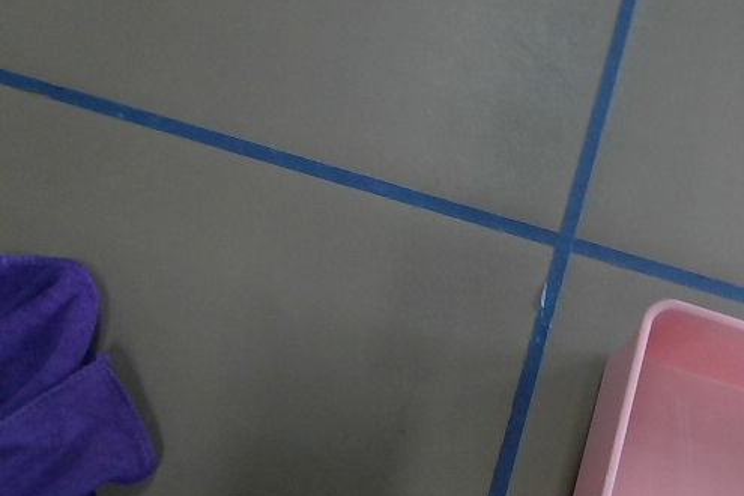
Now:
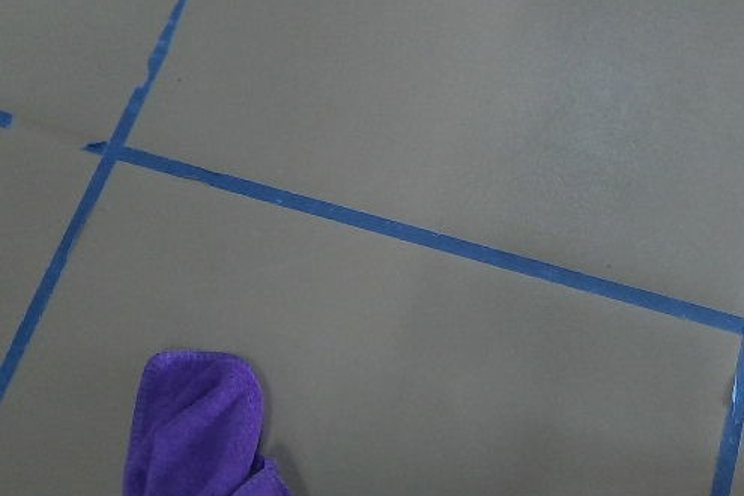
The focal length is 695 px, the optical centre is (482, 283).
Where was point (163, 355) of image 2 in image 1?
[1, 259]
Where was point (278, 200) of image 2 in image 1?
[120, 114]
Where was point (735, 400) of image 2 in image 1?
[544, 305]
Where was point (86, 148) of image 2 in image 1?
out of view
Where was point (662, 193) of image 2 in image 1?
[489, 118]
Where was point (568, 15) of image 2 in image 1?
out of view
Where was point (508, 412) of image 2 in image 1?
[336, 315]
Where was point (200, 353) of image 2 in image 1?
[37, 258]
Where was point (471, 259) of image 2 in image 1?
[307, 174]
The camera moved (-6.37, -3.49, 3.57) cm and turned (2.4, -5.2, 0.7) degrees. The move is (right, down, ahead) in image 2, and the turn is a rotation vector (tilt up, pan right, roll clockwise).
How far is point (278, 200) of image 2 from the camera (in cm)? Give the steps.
Same point in image 1: (120, 114)
Lens distortion: small
Without the rotation = (120, 114) rotated by (-2.4, 5.2, -0.7) degrees = (198, 155)
Shift in x = 198 - 278 = -80 px
Pixels from centre = 198 - 482 = -284 px
Depth = (focal length * move right - pixels from centre * move ahead) / shift = (695 * (-6.37) - (-284) * 3.57) / (-80) = (-4427.15 - (-1013.88)) / (-80) = -3413.27 / (-80) = 42.7 cm
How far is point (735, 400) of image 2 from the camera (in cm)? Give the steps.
Same point in image 1: (544, 305)
Lens distortion: small
Without the rotation = (544, 305) rotated by (-2.4, 5.2, -0.7) degrees = (609, 334)
Shift in x = 609 - 735 = -126 px
Pixels from centre = 609 - 482 = 127 px
Depth = (focal length * move right - pixels from centre * move ahead) / shift = (695 * (-6.37) - 127 * 3.57) / (-126) = (-4427.15 - 453.39) / (-126) = -4880.54 / (-126) = 38.7 cm
